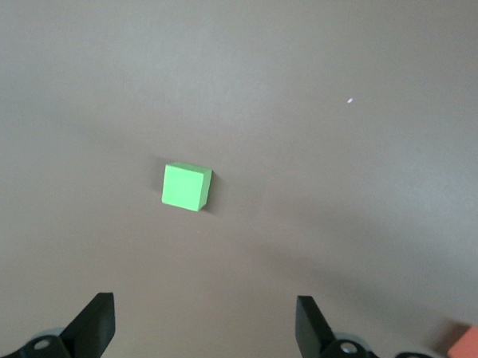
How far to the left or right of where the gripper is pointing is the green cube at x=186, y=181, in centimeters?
4.9 cm left
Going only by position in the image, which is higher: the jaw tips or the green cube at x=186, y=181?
the green cube at x=186, y=181
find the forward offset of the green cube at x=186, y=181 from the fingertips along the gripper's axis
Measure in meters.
approximately 0.310 m
